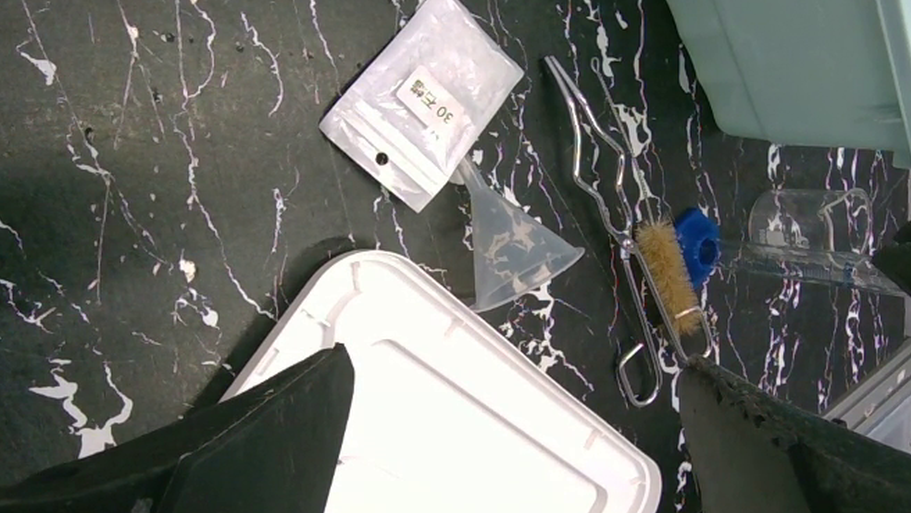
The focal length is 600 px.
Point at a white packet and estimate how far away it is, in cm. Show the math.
Position in the image: (406, 121)
Endpoints: (379, 54), (476, 139)
Size in pixels = √((476 − 379)² + (139 − 54)²) = 129 px
Physical size ≈ 5.7 cm
Distance = focal length × physical size ÷ size in pixels = 600 × 5.7 ÷ 129 = 26.5 cm
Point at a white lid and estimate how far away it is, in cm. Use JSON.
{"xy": [495, 492], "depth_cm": 34.9}
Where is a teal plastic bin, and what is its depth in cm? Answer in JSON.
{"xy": [860, 45], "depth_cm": 28.5}
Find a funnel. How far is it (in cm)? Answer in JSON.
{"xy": [524, 256], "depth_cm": 33.2}
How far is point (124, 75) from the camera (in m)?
0.22
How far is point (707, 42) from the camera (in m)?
0.36
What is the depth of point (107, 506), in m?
0.06
